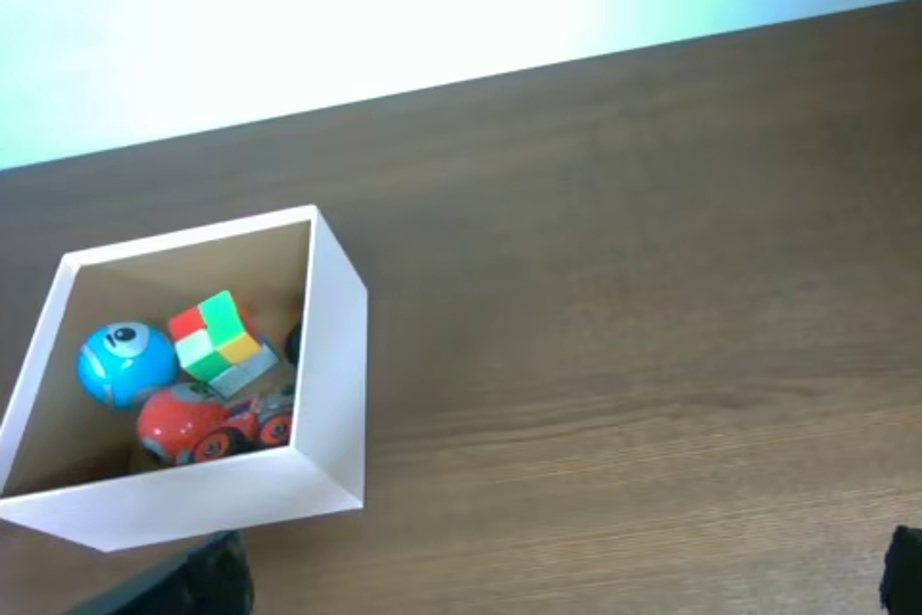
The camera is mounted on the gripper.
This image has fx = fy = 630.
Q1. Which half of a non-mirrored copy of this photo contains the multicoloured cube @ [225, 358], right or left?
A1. Left

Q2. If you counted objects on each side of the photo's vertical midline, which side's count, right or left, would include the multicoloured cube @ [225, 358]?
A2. Left

